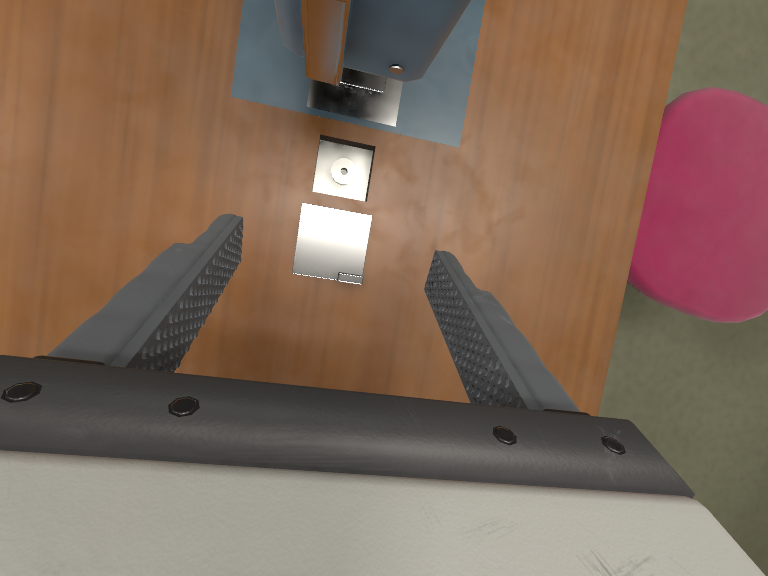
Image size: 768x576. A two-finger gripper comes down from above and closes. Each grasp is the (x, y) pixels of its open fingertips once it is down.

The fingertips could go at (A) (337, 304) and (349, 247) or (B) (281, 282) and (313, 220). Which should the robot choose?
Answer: A

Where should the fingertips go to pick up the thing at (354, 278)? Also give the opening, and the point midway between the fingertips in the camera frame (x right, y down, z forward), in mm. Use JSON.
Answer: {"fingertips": [[346, 295], [353, 259]], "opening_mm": 29, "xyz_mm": [-28, -8, 322]}

